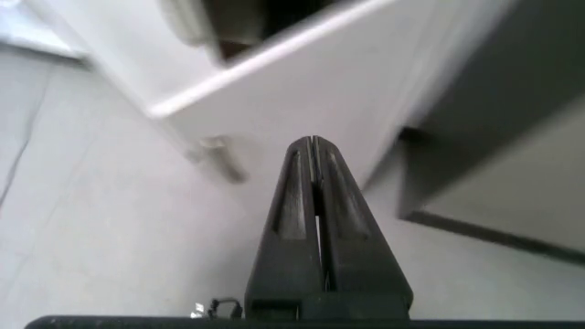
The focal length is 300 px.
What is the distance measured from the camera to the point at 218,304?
961mm

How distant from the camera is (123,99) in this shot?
3.922 feet

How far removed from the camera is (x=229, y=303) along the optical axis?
961mm
